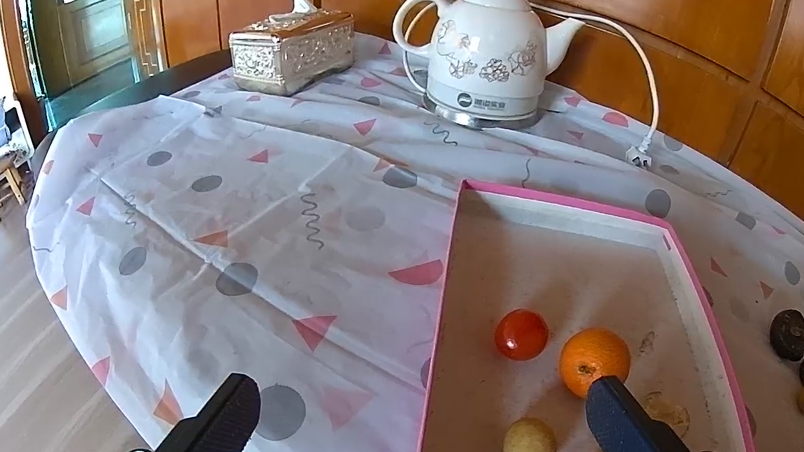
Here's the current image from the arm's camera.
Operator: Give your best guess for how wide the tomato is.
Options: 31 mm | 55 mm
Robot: 31 mm
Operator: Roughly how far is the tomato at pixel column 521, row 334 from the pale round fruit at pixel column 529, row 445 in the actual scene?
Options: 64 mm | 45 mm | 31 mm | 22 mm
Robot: 64 mm
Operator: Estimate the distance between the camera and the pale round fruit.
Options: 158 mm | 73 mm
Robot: 158 mm
